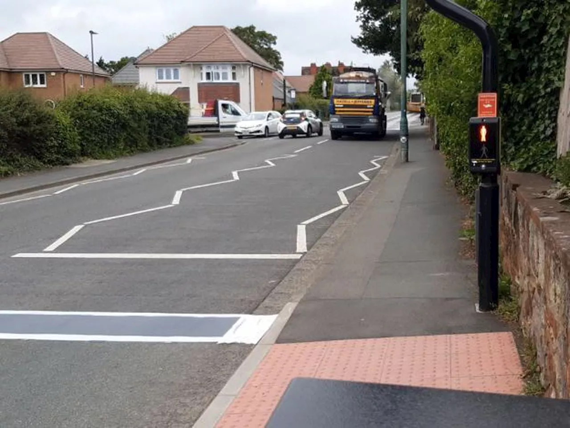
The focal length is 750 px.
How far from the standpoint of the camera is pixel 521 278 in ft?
20.7

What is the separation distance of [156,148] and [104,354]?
27479 millimetres

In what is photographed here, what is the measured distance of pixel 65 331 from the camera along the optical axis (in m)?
6.84

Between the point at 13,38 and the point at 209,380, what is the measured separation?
6347 centimetres

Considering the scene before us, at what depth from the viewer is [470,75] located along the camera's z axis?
379 inches

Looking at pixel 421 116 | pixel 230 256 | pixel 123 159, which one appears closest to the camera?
pixel 230 256

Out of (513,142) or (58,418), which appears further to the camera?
(513,142)

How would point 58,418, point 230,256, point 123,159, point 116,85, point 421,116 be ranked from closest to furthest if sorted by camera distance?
point 58,418 < point 230,256 < point 123,159 < point 116,85 < point 421,116

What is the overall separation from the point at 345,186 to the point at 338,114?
19.8 metres

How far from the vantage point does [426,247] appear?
9984 millimetres

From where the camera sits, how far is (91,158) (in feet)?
90.4

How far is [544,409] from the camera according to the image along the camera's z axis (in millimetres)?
2121

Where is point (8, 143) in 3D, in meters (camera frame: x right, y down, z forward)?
(-8.40, -2.13, 22.83)

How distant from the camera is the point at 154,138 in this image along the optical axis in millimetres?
33469

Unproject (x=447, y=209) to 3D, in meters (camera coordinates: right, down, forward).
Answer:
(2.88, -0.08, 13.34)

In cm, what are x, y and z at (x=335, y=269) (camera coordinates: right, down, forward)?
(60, 67, 897)

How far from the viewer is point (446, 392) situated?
90.3 inches

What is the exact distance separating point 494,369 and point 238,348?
212 cm

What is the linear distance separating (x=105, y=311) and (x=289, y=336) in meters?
2.16

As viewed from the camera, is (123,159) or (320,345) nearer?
(320,345)

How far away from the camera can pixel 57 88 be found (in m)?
58.9

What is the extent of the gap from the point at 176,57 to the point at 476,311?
66465mm

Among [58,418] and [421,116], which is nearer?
[58,418]
